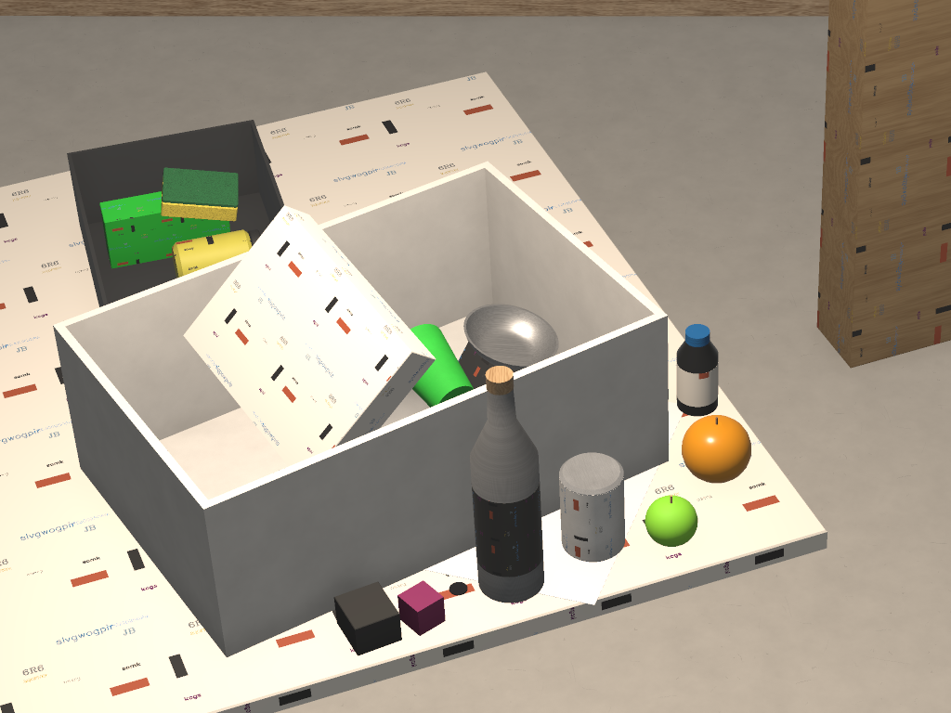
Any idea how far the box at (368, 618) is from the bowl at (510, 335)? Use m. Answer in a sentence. As the crow flies, the box at (368, 618) to the bowl at (510, 335) is 0.43 m.
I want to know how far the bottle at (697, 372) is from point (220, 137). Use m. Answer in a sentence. The actual distance between the bottle at (697, 372) and point (220, 137) is close to 0.82 m.
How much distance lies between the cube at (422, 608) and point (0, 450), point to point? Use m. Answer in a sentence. Taking depth into account, the cube at (422, 608) and point (0, 450) are 0.64 m apart.
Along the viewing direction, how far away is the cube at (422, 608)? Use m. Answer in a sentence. The camera depth at the cube at (422, 608) is 2.83 m.
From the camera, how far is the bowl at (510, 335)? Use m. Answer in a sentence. Measured from the camera, the bowl at (510, 335) is 3.06 m away.
